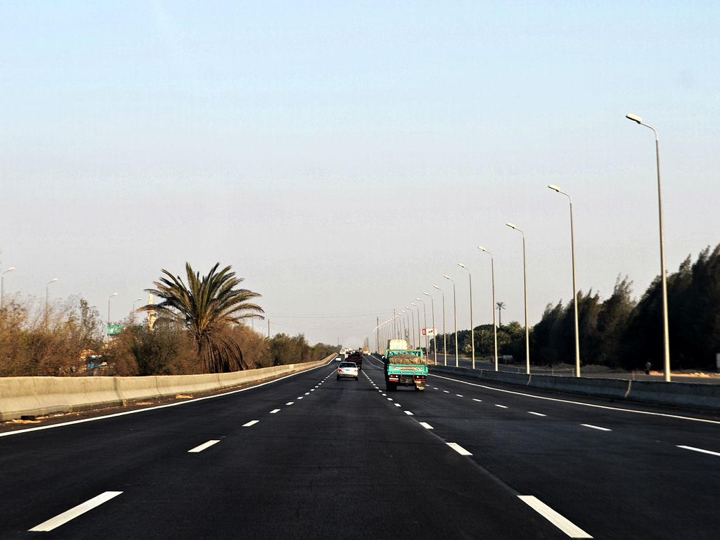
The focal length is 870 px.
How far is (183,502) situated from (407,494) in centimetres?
232

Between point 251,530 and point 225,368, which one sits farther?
point 225,368

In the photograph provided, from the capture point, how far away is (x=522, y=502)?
856 centimetres

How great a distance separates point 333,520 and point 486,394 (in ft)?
107

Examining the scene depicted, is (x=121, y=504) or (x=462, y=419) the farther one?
(x=462, y=419)

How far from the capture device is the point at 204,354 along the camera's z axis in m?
51.6

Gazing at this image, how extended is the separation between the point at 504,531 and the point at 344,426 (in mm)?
12343

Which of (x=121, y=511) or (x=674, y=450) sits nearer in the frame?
(x=121, y=511)

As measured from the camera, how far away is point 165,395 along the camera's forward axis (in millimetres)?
33314

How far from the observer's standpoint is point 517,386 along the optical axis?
51.1 meters

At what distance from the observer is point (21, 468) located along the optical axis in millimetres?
10945

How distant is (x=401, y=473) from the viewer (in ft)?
35.8

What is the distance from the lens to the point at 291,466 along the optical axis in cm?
1158

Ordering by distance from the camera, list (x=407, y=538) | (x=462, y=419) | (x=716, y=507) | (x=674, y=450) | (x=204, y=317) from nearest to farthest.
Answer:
(x=407, y=538), (x=716, y=507), (x=674, y=450), (x=462, y=419), (x=204, y=317)

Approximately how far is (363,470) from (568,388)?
32.9 metres

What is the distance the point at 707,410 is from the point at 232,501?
21.5 metres

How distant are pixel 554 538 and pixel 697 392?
74.5ft

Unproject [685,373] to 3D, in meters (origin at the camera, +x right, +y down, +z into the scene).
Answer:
(27.19, 8.68, 72.16)

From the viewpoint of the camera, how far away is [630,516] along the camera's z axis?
777cm

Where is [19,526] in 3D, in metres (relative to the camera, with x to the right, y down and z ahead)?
(-2.79, 2.10, 7.14)

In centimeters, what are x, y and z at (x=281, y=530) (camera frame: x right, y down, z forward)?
(-64, 212, 708)

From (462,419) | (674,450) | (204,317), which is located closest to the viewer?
(674,450)

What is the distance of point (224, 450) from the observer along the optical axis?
13778 mm
